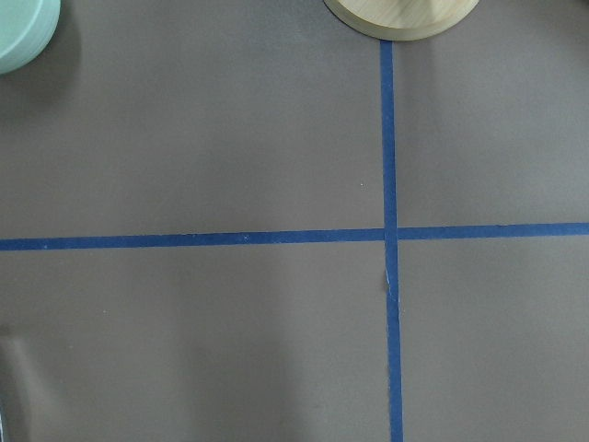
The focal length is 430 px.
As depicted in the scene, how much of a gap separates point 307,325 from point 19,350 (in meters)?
0.244

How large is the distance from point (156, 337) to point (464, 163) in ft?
0.951

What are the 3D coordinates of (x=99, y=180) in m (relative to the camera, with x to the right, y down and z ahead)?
(-0.165, -0.033, 0.358)

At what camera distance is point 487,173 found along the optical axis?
13.53 inches

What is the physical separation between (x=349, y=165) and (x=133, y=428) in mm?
282

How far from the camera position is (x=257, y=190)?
35.2 cm

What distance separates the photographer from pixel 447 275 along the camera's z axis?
34.4 centimetres

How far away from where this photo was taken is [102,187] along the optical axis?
35.7 cm

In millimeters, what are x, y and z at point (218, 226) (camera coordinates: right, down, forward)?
(-64, 6, 353)

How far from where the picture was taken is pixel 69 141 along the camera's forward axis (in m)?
0.359

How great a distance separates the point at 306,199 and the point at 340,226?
0.118ft

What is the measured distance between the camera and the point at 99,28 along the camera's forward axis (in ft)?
1.179

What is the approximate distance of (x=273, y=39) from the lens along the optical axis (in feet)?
1.158

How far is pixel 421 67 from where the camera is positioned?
34.7cm

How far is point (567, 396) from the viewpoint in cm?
33.8

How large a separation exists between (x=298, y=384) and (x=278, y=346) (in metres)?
0.035

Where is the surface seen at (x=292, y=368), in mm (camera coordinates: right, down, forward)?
(-3, 122, 349)

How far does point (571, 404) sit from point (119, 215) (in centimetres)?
39.9
